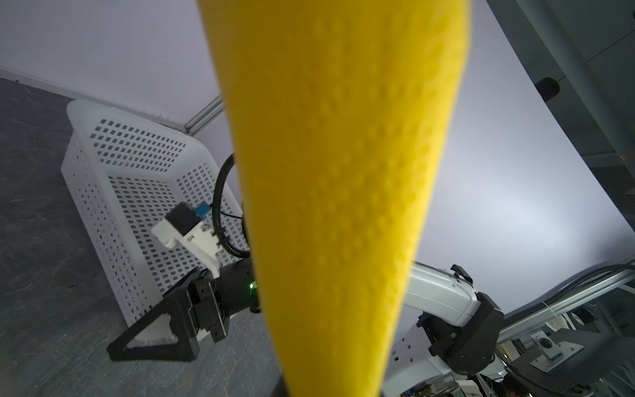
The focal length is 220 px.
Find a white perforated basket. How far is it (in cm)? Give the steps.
Location: (135, 167)
Edge pixels: (82, 221), (215, 163)
Size in pixels = sqrt((215 - 82)^2 + (221 - 163)^2) = 145 px
Physical size ≈ 27.6 cm
Distance from the camera = focal length * physical size / size in pixels = 220 * 27.6 / 145 = 41.9 cm
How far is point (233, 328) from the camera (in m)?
0.09
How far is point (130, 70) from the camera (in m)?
0.48
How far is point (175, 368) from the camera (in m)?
0.33
